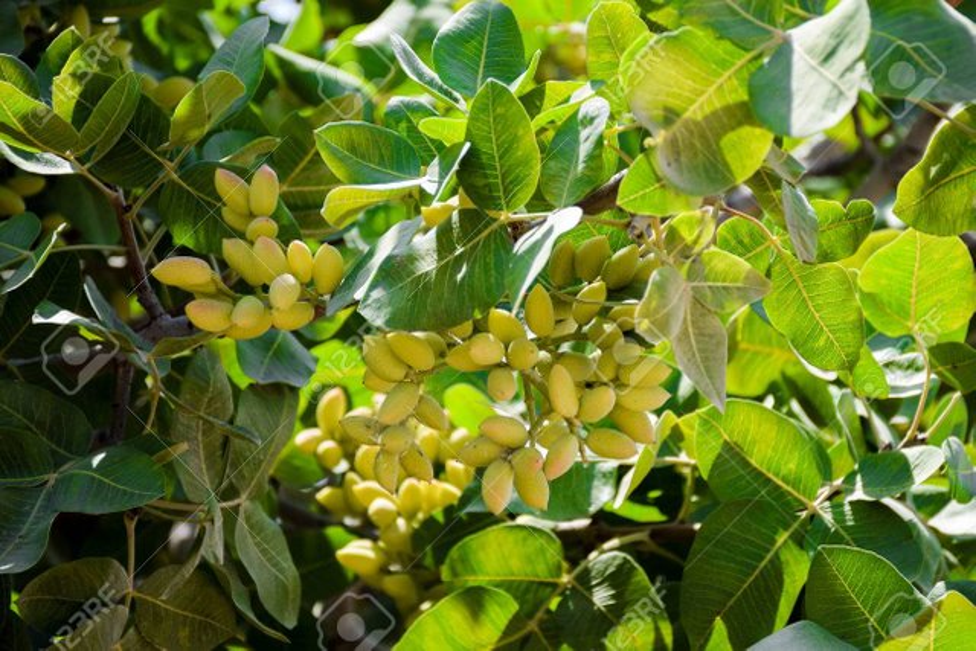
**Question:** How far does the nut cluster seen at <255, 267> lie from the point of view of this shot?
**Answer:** Depth: 792 mm.

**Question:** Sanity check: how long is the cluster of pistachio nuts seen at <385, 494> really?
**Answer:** Looks like 127 mm.

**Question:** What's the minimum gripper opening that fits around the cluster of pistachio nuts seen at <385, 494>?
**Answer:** It's about 83 mm across.

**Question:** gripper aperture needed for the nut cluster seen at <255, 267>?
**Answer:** Approximately 81 mm.

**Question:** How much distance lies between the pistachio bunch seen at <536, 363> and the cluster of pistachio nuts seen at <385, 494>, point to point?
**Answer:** I get 259 mm.

